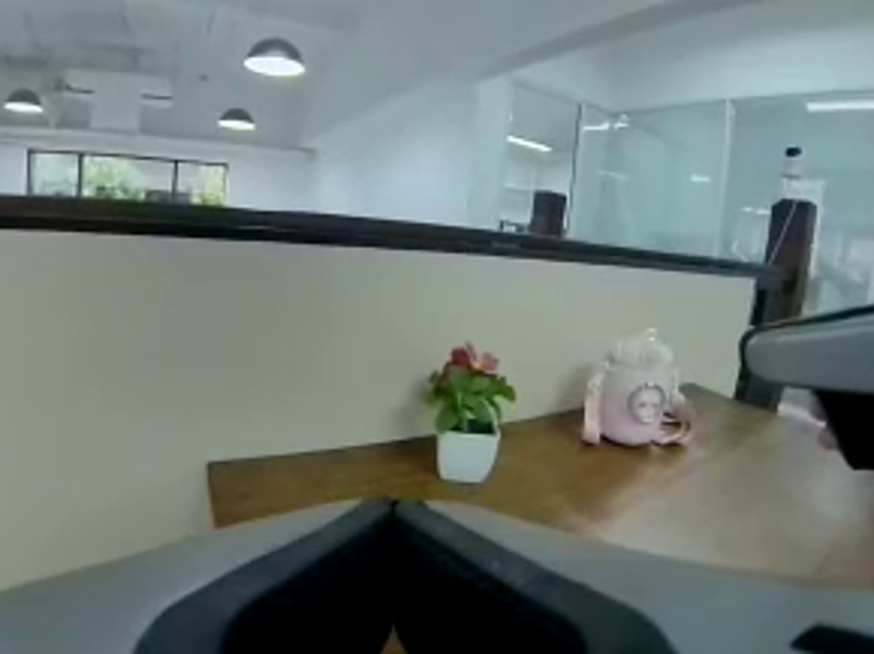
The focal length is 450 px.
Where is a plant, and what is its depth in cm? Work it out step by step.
Pixel: (468, 393)
Edge pixels: (471, 345), (471, 432)
Apparent size = 432 - 345 = 87 px
True size ≈ 10.0 cm
Distance from the camera = focal length · true size / apparent size = 450 · 10.0 / 87 = 51.7 cm
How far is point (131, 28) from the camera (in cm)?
426.5
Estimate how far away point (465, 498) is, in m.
0.46
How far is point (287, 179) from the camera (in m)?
5.32
